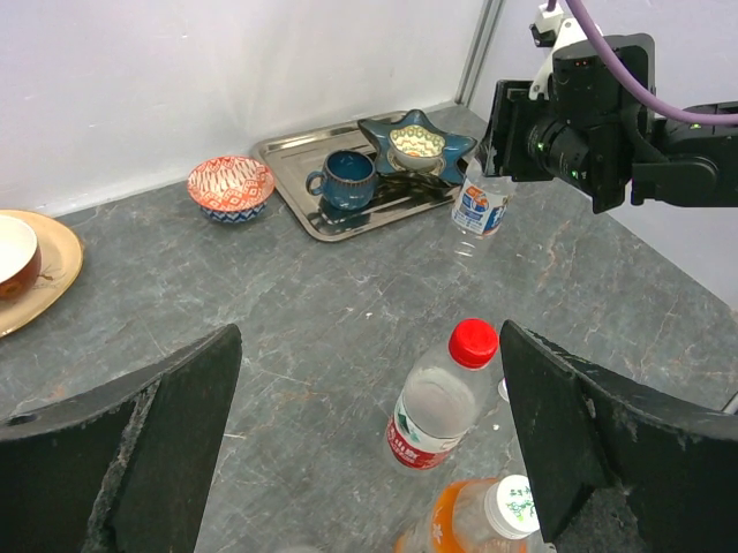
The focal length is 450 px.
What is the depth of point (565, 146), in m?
0.386
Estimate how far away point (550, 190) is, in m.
0.817
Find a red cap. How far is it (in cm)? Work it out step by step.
Location: (475, 342)
Edge pixels: (460, 363), (487, 322)
Span in the image = √((487 − 460)² + (363 − 322)²) = 49 px
Actual span ≈ 3.4 cm
Distance from the camera = focal length × actual span / span in the image = 450 × 3.4 / 49 = 31.2 cm
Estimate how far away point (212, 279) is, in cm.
58.3
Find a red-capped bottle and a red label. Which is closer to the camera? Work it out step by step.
Red-capped bottle: pixel (446, 388), depth ≈ 33.4 cm
Red label: pixel (419, 460), depth ≈ 40.8 cm
Depths: 33.4 < 40.8
Closer: red-capped bottle
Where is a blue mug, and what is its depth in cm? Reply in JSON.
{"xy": [344, 187], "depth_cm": 65.3}
